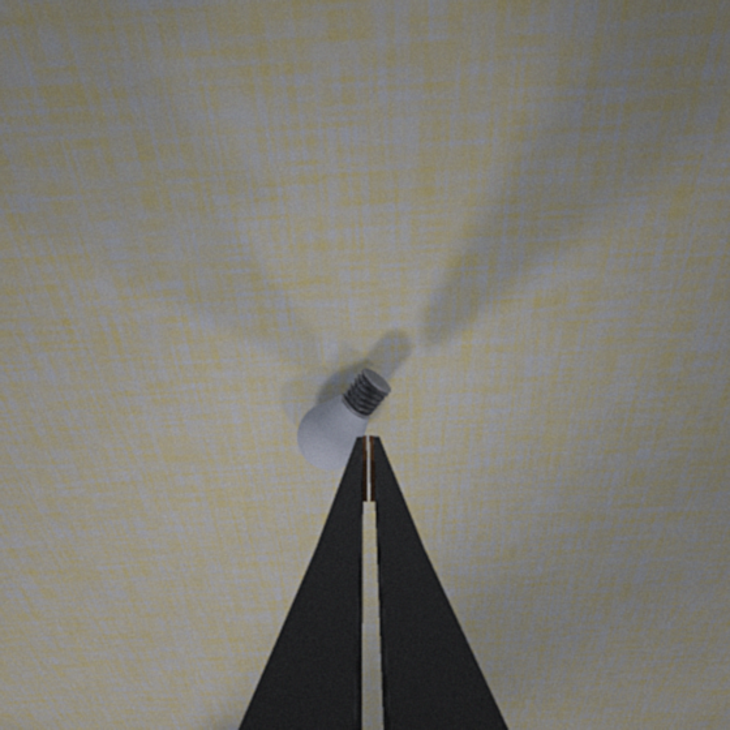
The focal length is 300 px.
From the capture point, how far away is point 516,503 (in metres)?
0.182

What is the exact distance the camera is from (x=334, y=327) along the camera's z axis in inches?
5.72

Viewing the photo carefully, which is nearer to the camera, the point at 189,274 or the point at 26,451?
the point at 189,274

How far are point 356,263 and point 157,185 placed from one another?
0.289 feet

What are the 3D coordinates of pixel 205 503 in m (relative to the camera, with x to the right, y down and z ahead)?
(-0.095, 0.083, 0.179)

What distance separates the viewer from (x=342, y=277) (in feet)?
0.452

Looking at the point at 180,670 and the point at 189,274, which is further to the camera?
the point at 180,670

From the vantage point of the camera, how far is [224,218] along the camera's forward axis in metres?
0.129

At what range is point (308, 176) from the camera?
0.124 meters

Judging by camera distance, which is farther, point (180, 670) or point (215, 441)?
point (180, 670)

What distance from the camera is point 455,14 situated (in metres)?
0.108

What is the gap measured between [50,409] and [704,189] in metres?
0.326

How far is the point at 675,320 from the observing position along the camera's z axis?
0.479ft

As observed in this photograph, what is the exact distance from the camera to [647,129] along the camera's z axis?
12.0 cm

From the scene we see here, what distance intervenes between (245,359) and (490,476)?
0.151m

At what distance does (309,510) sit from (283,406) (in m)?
0.071

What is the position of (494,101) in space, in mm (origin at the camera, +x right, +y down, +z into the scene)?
(50, -102, 117)

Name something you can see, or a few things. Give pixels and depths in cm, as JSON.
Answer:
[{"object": "bulb", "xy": [340, 421], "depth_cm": 13.2}]
